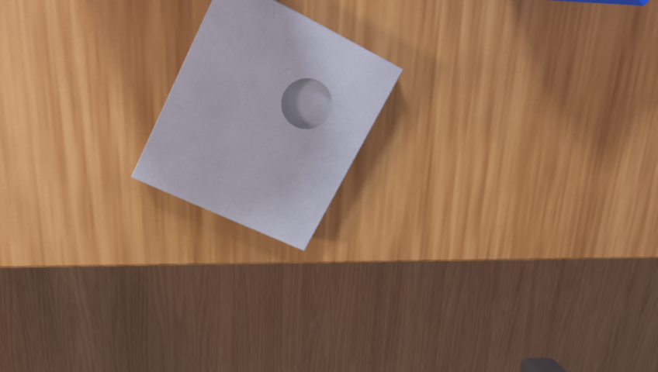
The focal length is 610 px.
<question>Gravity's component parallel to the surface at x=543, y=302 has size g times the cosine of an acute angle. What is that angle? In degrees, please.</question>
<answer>90°</answer>
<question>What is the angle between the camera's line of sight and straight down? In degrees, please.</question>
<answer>20°</answer>
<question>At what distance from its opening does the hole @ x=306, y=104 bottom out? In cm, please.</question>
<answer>0.7 cm</answer>
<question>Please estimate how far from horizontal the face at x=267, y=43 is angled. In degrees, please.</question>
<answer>0°</answer>
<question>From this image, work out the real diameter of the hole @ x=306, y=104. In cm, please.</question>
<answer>2.4 cm</answer>
